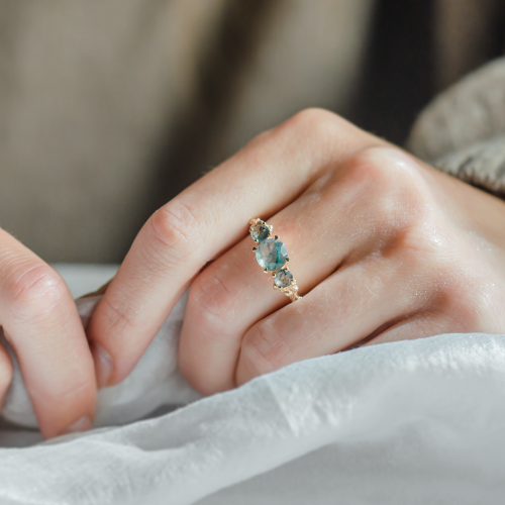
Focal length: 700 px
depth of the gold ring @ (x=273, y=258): 5.8 inches
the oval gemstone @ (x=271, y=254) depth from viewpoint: 5.8 inches
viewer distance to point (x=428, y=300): 5.9 inches
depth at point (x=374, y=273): 5.9 inches
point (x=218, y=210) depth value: 6.0 inches
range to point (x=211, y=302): 5.9 inches
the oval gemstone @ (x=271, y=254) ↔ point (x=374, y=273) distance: 0.9 inches
